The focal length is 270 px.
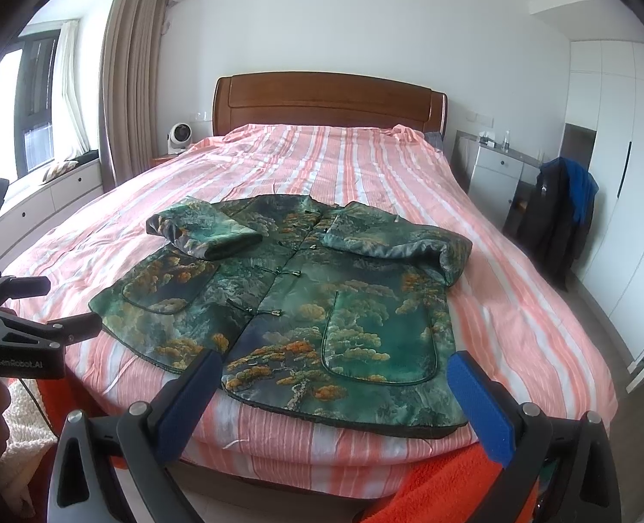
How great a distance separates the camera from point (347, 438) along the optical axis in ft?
0.795

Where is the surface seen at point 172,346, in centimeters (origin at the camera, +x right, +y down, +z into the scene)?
(-18.7, 10.4, 27.9)

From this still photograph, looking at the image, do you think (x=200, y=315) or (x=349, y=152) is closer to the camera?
(x=200, y=315)

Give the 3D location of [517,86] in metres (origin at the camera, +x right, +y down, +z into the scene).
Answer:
(1.822, -1.713, 1.553)

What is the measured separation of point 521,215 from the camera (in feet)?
5.346

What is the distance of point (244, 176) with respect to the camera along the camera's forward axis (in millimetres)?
1052

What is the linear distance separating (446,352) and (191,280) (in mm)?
388

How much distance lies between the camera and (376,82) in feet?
5.583

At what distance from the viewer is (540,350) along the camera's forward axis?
31.5 centimetres

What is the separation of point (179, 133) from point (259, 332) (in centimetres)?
240.8

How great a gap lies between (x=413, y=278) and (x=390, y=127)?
5.924 feet

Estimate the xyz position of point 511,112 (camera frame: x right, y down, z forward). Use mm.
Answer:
(1767, -1445, 1709)

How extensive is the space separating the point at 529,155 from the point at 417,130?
4.297 ft

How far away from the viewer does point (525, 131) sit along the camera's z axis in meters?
1.766

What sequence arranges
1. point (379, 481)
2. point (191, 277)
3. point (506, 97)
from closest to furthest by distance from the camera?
1. point (379, 481)
2. point (191, 277)
3. point (506, 97)

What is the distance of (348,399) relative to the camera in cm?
24.1

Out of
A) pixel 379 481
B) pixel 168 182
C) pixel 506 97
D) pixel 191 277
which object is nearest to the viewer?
pixel 379 481

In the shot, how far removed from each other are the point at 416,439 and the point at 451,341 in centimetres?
13.7

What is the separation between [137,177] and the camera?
3.739ft

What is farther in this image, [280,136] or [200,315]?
[280,136]

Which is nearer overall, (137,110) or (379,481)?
(379,481)

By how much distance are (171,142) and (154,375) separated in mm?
2364

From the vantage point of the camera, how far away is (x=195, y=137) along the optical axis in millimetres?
2135
